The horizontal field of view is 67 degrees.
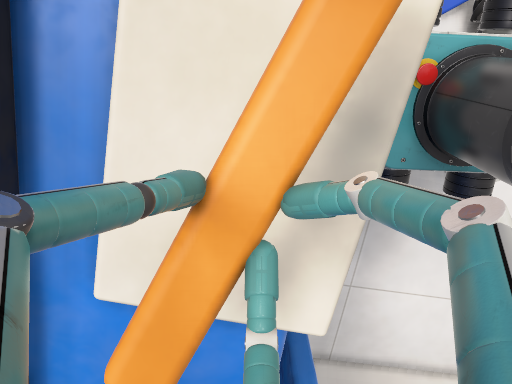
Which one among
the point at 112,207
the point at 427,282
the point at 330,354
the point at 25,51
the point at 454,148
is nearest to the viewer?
the point at 112,207

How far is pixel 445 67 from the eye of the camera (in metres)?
0.61

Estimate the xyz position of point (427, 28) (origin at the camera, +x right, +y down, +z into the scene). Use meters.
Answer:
(0.110, -0.105, 0.249)

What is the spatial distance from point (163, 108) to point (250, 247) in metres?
0.14

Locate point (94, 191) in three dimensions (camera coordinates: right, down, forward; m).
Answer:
(-0.046, 0.000, 0.111)

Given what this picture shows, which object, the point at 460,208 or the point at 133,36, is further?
the point at 133,36

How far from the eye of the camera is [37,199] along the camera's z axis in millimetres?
94

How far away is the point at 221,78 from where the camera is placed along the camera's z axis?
0.26m

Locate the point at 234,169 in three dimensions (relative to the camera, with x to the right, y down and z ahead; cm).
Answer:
(-0.9, -0.9, 16.2)

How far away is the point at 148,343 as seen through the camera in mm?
180

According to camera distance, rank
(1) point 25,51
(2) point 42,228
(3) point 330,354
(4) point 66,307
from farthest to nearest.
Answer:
(3) point 330,354, (4) point 66,307, (1) point 25,51, (2) point 42,228

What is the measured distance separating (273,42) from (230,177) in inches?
5.01

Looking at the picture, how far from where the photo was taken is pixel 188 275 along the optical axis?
0.565 ft

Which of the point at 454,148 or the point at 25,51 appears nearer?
the point at 25,51

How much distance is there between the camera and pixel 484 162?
1.645 ft

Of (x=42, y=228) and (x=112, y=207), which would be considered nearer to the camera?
(x=42, y=228)

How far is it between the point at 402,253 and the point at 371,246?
10.2 cm

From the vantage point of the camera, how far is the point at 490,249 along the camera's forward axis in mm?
77

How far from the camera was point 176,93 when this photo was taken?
260 millimetres

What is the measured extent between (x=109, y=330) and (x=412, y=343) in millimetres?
1229

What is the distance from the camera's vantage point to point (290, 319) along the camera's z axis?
32.6 cm

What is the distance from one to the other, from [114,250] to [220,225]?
16.5cm

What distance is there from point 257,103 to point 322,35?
36mm
